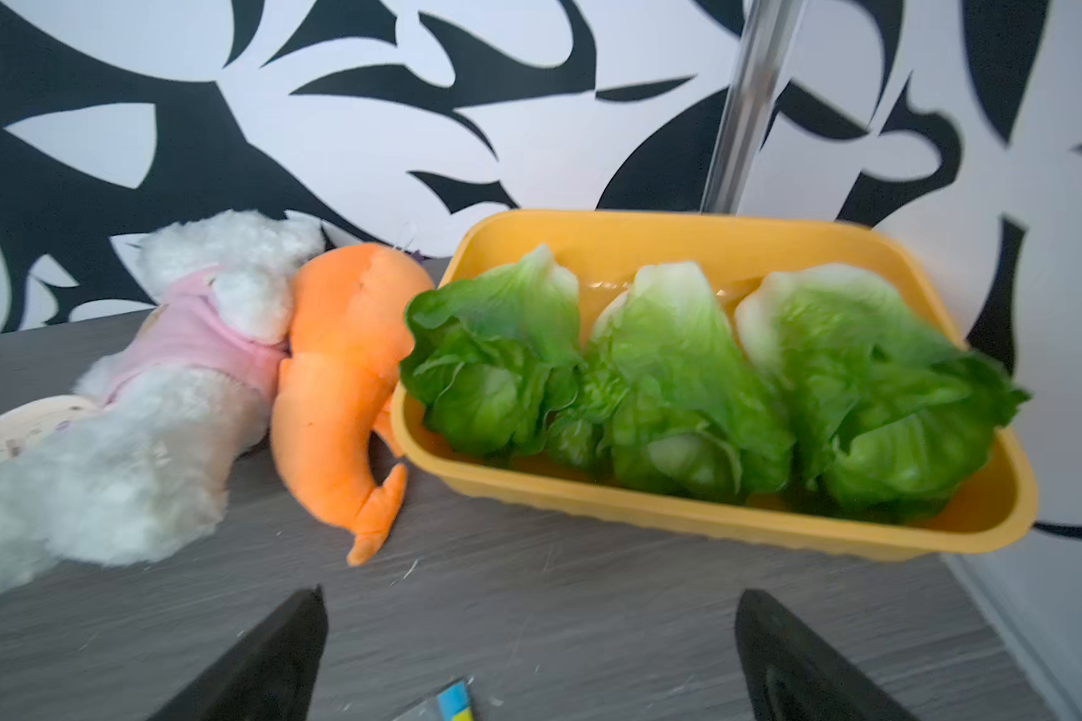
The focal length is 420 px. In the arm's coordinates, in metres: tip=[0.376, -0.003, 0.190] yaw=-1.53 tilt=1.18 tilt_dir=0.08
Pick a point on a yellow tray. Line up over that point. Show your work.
Yellow tray: at (604, 244)
Going straight down, the gripper lands at: (574, 700)
Error right in the image ≈ 0.039 m
Error up in the image ≈ 0.301 m
Image right, in the arm's axes = (cos(yaw), sin(yaw)) = (cos(-1.53), sin(-1.53)) = (0.041, -0.999)
Image up, in the arm's axes = (-sin(yaw), cos(yaw)) = (0.999, 0.041)
Move = error right · image right + error up · image up = 0.039 · (0.041, -0.999) + 0.301 · (0.999, 0.041) = (0.302, -0.027) m
Goal = tip + move = (0.376, -0.003) + (0.302, -0.027) = (0.678, -0.030) m
Length of the move = √(0.302² + (-0.027)²) = 0.303 m
Lined up before the move (within 0.02 m)? 0.303 ≥ 0.02, so no
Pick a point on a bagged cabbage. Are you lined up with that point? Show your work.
Bagged cabbage: at (900, 404)
Going straight down, the gripper lands at: (574, 700)
Error right in the image ≈ 0.168 m
Error up in the image ≈ 0.102 m
Image right, in the arm's axes = (cos(yaw), sin(yaw)) = (cos(-1.53), sin(-1.53)) = (0.041, -0.999)
Image up, in the arm's axes = (-sin(yaw), cos(yaw)) = (0.999, 0.041)
Move = error right · image right + error up · image up = 0.168 · (0.041, -0.999) + 0.102 · (0.999, 0.041) = (0.109, -0.164) m
Goal = tip + move = (0.376, -0.003) + (0.109, -0.164) = (0.485, -0.167) m
Length of the move = √(0.109² + (-0.164)²) = 0.197 m
Lined up (within 0.02 m)? 0.197 ≥ 0.02, so no
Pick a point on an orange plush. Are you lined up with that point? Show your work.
Orange plush: at (357, 286)
Going straight down, the gripper lands at: (574, 700)
Error right in the image ≈ -0.143 m
Error up in the image ≈ 0.215 m
Image right, in the arm's axes = (cos(yaw), sin(yaw)) = (cos(-1.53), sin(-1.53)) = (0.041, -0.999)
Image up, in the arm's axes = (-sin(yaw), cos(yaw)) = (0.999, 0.041)
Move = error right · image right + error up · image up = -0.143 · (0.041, -0.999) + 0.215 · (0.999, 0.041) = (0.209, 0.152) m
Goal = tip + move = (0.376, -0.003) + (0.209, 0.152) = (0.585, 0.149) m
Length of the move = √(0.209² + 0.152²) = 0.258 m
Lined up (within 0.02 m)? 0.258 ≥ 0.02, so no
